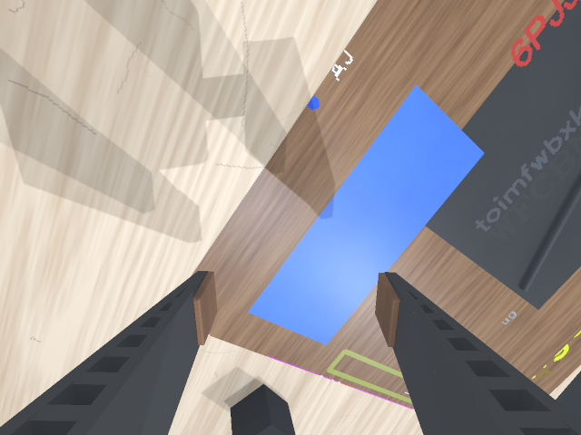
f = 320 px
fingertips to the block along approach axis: 3.2 centimetres
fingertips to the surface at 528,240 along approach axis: 8.5 centimetres
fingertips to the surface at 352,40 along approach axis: 4.3 centimetres
